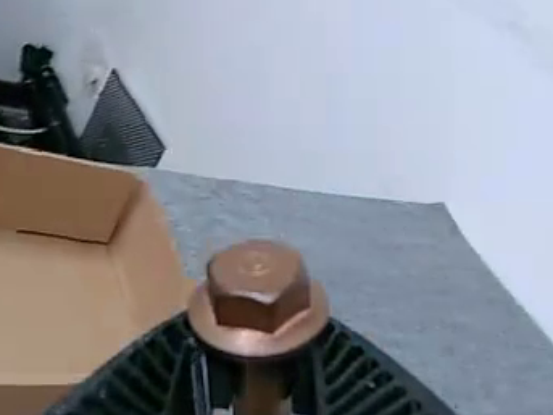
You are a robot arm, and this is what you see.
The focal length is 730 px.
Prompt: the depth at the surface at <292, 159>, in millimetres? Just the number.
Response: 1007

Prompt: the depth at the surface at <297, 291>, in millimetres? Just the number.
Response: 119

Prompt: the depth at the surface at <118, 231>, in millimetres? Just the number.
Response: 542

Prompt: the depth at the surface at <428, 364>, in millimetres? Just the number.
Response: 605

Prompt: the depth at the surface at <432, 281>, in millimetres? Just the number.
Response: 720

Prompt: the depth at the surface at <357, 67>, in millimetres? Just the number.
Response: 910

